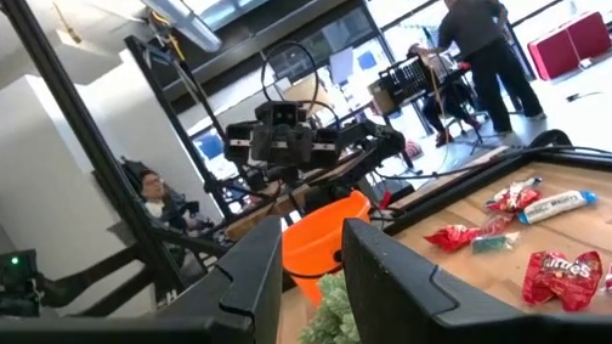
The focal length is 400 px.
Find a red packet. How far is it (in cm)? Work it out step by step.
Position in the image: (454, 236)
Opposite edges: (436, 245), (475, 227)
Span in the image = sqrt((475 - 436)^2 + (245 - 227)^2) = 43 px
True span: about 6.3 cm
Distance = focal length * true span / span in the image = 400 * 6.3 / 43 = 58.6 cm
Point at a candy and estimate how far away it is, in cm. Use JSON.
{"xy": [560, 278], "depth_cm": 37.6}
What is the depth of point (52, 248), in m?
4.413
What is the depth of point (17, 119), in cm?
439.2
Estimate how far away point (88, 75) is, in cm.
465.4
